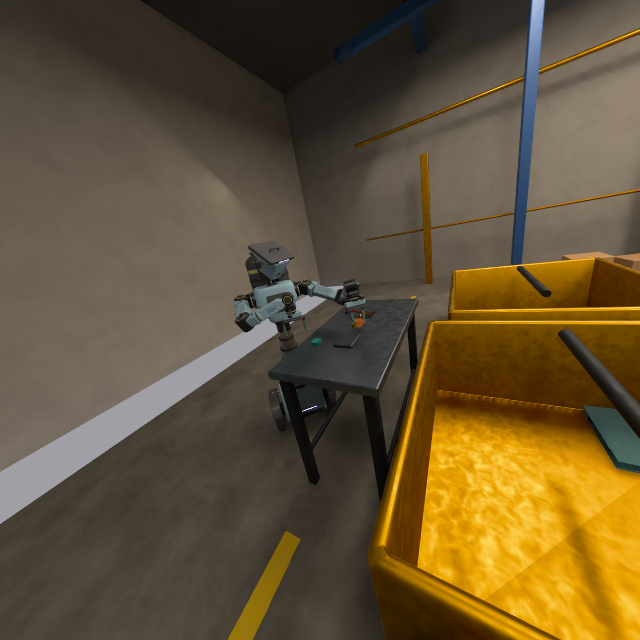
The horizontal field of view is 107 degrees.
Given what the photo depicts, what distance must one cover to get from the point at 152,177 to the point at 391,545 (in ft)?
15.111

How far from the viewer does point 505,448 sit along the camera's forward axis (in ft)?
4.702

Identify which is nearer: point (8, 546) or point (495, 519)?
point (495, 519)

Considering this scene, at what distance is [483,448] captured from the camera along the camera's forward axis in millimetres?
1460

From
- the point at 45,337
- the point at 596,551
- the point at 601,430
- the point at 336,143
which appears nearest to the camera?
the point at 596,551

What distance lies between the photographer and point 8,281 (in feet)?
7.465

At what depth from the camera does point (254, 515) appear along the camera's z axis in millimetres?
1413

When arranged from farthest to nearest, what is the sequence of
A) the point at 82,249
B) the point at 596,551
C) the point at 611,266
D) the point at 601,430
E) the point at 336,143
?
the point at 336,143, the point at 82,249, the point at 611,266, the point at 601,430, the point at 596,551

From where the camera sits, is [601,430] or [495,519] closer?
[495,519]

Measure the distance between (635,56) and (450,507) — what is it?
6.600 metres

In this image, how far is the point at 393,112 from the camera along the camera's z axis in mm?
4948

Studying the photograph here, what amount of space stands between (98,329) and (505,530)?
4.068 metres

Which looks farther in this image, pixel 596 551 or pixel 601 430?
pixel 601 430

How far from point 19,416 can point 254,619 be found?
119.93 inches

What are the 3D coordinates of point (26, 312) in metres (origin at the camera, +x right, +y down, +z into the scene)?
(-2.986, -0.076, 2.370)

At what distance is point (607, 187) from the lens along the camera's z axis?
3.982 metres

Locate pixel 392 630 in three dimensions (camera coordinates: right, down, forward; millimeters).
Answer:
(206, 880, 661)

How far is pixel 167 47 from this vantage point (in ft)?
11.550

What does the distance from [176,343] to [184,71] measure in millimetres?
4356

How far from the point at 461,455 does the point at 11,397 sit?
13.130ft

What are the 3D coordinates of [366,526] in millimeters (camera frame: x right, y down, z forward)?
(249, 1107, 1249)

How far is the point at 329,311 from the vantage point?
193.73 inches

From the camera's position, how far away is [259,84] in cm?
515.0
